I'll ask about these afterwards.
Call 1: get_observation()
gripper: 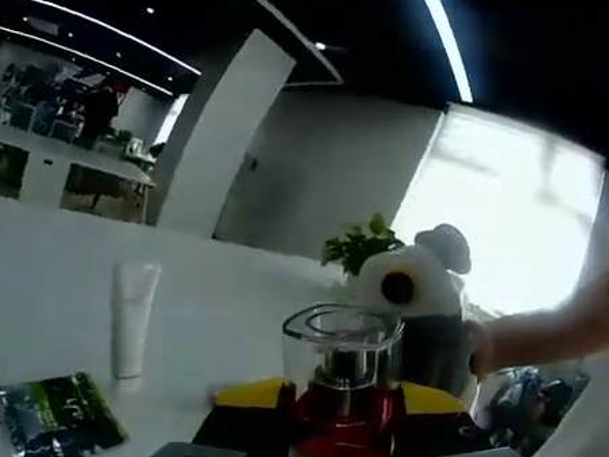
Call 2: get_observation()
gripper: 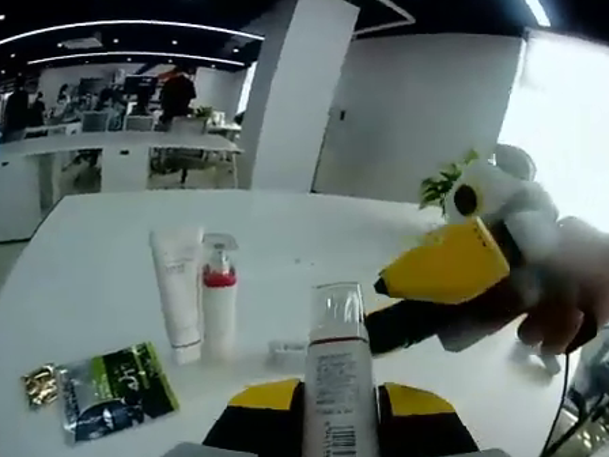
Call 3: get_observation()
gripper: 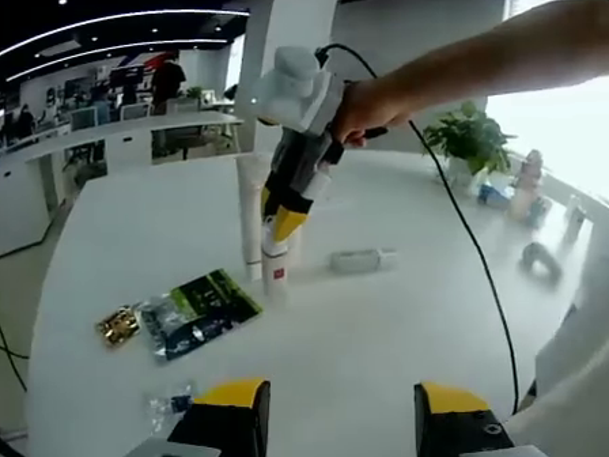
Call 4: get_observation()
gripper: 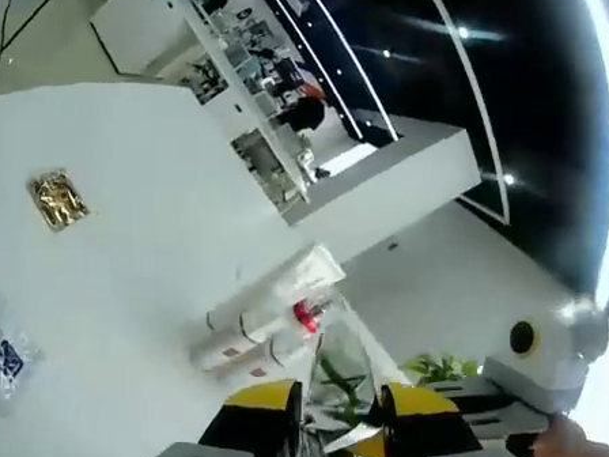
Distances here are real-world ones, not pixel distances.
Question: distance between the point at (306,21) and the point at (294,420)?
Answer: 6.19 metres

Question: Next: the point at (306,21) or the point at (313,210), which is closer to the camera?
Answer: The point at (313,210) is closer.

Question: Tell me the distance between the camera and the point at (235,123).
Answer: Around 2.18 metres.

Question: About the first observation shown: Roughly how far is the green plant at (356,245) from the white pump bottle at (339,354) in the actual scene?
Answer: Roughly 1.06 metres.

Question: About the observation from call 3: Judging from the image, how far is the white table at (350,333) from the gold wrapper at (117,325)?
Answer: Around 0.32 metres.

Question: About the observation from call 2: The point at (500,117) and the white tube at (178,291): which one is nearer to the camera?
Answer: The white tube at (178,291), by the look of it.

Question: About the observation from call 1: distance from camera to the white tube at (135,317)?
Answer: Looks like 0.27 metres.

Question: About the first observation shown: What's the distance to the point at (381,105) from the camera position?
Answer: Approximately 2.90 metres.

